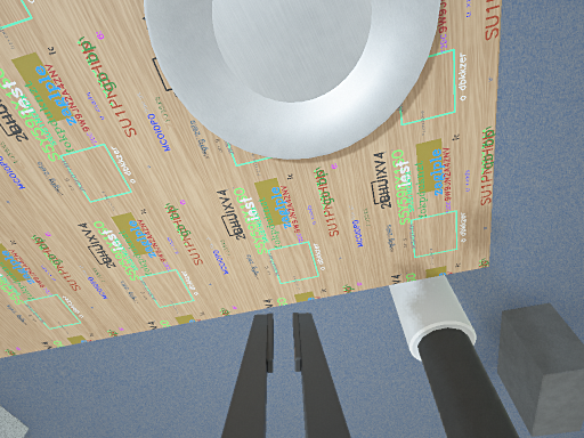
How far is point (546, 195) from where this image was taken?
4.590 feet

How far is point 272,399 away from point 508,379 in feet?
4.292

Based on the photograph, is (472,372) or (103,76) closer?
(103,76)

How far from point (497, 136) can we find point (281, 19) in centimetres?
123.1

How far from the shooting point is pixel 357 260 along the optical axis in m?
0.436

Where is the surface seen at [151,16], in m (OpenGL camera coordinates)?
(-0.109, 0.157, -0.277)

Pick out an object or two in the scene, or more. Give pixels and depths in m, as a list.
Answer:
- plate (291,66): 0.313 m

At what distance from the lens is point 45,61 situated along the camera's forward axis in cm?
31.4

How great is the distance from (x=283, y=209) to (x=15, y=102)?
274mm

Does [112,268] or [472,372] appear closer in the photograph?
[472,372]

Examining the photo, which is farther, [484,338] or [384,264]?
[484,338]

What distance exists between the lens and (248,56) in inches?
12.13

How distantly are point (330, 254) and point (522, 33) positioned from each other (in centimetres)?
111.6

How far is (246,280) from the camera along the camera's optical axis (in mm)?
453

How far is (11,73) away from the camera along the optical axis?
1.048ft

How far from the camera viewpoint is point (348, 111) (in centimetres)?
32.5

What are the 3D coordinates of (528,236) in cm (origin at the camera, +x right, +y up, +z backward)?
(99.7, -7.4, -150.6)

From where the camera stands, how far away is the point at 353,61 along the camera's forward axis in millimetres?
310
